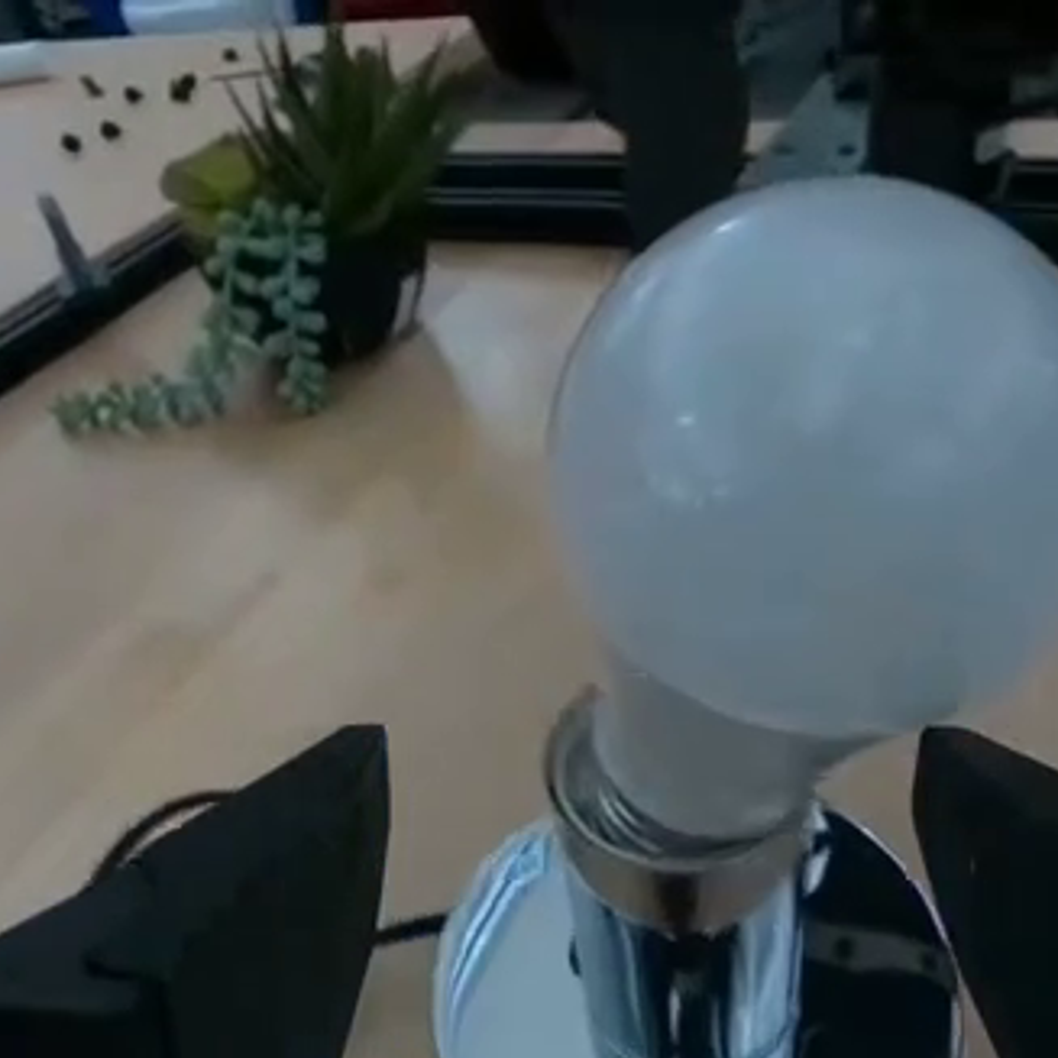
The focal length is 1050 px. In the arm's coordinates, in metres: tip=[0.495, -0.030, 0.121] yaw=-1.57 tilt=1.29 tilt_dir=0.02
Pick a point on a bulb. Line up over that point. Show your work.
Bulb: at (842, 418)
Spot straight below the gripper: (649, 774)
Error right in the picture: about 0.015 m
Error up in the picture: about -0.005 m, ignoring height (the point only appears above the landing spot because of the viewpoint)
Picture right, in the arm's axes = (cos(yaw), sin(yaw)) = (cos(-1.57), sin(-1.57)) = (0.001, -1.000)
Picture up, in the arm's axes = (-sin(yaw), cos(yaw)) = (1.000, 0.001)
Move = error right * picture right + error up * picture up = 0.015 * (0.001, -1.000) + (-0.005) * (1.000, 0.001) = (-0.005, -0.015) m
New position = tip + move = (0.495, -0.030) + (-0.005, -0.015) = (0.490, -0.045) m
Distance to move = sqrt((-0.005)^2 + (-0.015)^2) = 0.016 m
Already lined up (within 0.02 m)? 0.016 < 0.02, so yes
